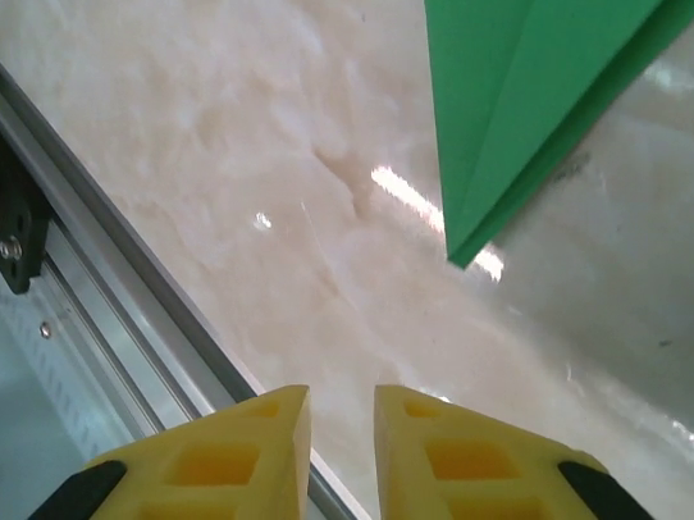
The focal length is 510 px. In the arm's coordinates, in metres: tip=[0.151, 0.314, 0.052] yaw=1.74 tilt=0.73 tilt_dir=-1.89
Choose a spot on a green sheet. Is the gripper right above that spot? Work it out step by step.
Green sheet: pixel (555, 1)
Spot straight below the gripper: (447, 340)
Offset right in the picture ≈ 0.023 m
Offset up in the picture ≈ 0.076 m
Picture right, in the arm's axes = (cos(yaw), sin(yaw)) = (cos(1.74), sin(1.74)) = (-0.168, 0.986)
Picture up, in the arm's axes = (-sin(yaw), cos(yaw)) = (-0.986, -0.168)
Move = offset right × picture right + offset up × picture up = 0.023 × (-0.168, 0.986) + 0.076 × (-0.986, -0.168) = (-0.079, 0.010) m
Goal = tip + move = (0.151, 0.314) + (-0.079, 0.010) = (0.072, 0.324) m
Distance to move = √((-0.079)² + 0.010²) = 0.080 m
Lined up (within 0.02 m)? 0.080 ≥ 0.02, so no
